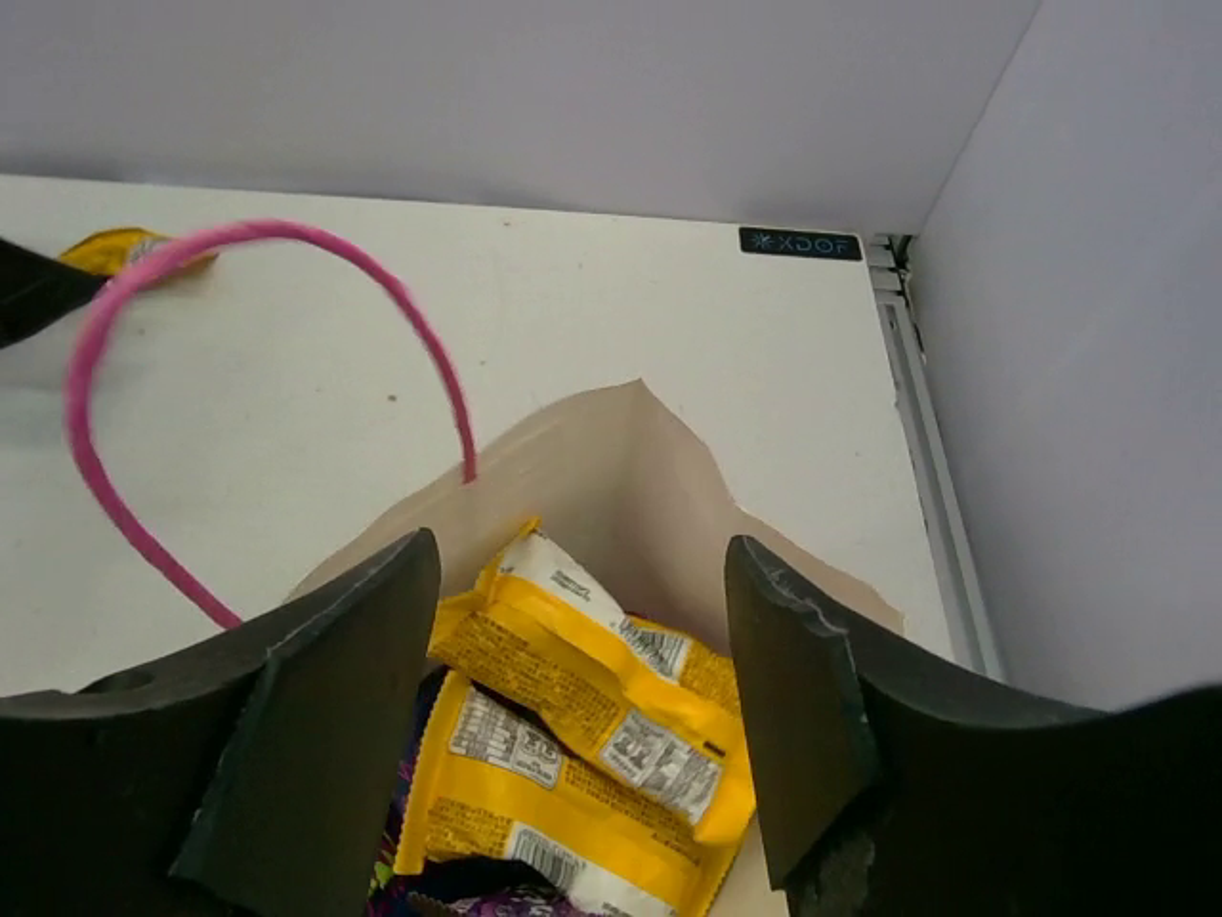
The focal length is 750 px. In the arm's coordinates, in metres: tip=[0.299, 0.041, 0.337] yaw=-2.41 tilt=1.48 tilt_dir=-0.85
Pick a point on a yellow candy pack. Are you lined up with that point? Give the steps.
Yellow candy pack: pixel (642, 702)
Going straight down, the gripper lands at: (578, 724)
Offset right in the picture ~ 0.022 m
Offset up in the picture ~ 0.008 m
Picture right, in the arm's axes = (cos(yaw), sin(yaw)) = (cos(-2.41), sin(-2.41)) = (-0.744, -0.668)
Picture up, in the arm's axes = (-sin(yaw), cos(yaw)) = (0.668, -0.744)
Move = offset right * picture right + offset up * picture up = 0.022 * (-0.744, -0.668) + 0.008 * (0.668, -0.744) = (-0.011, -0.021) m
New position = tip + move = (0.299, 0.041) + (-0.011, -0.021) = (0.288, 0.020) m
Length of the move = sqrt((-0.011)**2 + (-0.021)**2) = 0.024 m
Lined up (within 0.02 m)? 0.024 >= 0.02, so no
